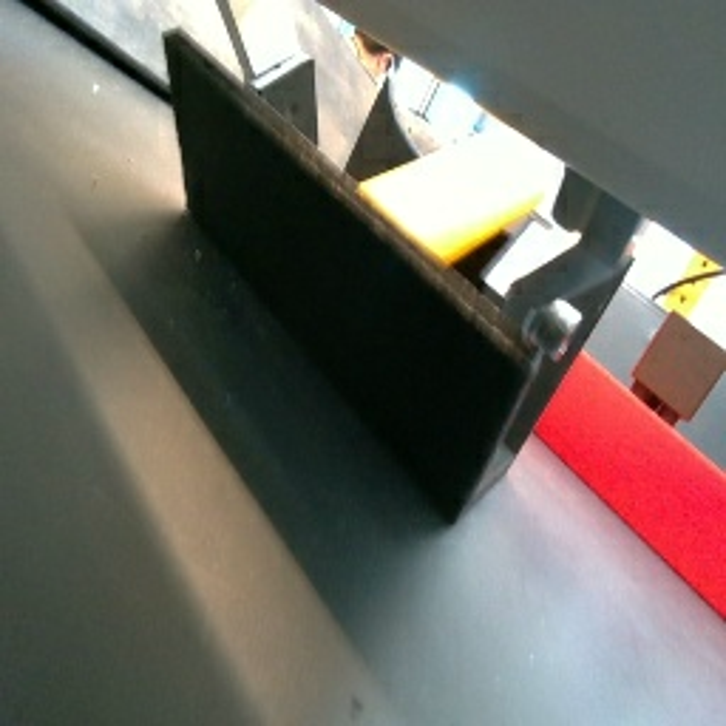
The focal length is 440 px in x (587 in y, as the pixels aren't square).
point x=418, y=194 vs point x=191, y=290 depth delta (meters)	0.031
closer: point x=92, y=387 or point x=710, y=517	point x=92, y=387
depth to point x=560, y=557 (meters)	0.142
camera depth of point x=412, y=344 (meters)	0.093
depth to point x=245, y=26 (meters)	0.130
